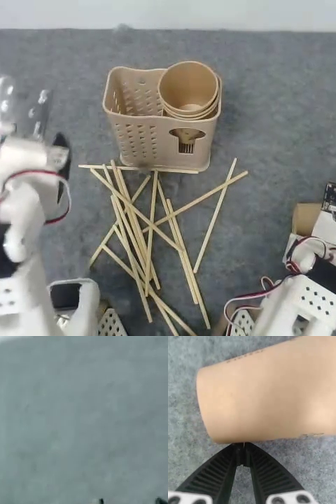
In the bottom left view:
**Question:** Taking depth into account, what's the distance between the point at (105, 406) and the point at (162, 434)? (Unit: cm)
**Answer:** 7.4

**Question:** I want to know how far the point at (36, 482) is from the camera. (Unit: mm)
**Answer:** 396

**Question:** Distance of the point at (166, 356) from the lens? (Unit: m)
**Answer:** 0.416

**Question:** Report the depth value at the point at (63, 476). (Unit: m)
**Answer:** 0.388

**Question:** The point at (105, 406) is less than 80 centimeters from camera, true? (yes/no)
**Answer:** yes

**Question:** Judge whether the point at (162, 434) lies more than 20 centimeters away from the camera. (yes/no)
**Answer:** yes

